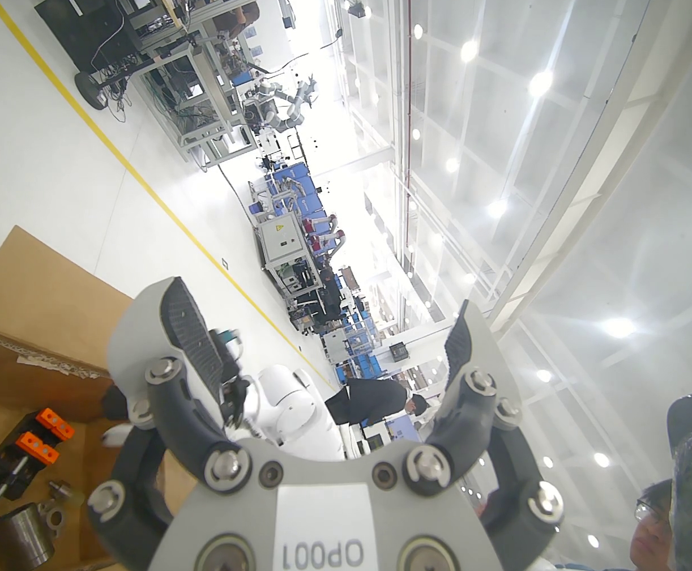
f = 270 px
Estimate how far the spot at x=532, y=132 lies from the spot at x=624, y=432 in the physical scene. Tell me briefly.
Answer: About 482 centimetres, straight-line.
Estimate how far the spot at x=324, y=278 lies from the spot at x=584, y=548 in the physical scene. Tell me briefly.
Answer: About 835 centimetres, straight-line.
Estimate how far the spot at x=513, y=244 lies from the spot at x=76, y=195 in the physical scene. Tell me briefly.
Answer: About 577 centimetres, straight-line.
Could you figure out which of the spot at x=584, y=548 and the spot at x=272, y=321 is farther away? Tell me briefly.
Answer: Looks like the spot at x=584, y=548.
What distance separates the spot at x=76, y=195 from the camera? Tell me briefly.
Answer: Looks like 131 centimetres.
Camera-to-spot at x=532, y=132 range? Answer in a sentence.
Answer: That's 377 centimetres.
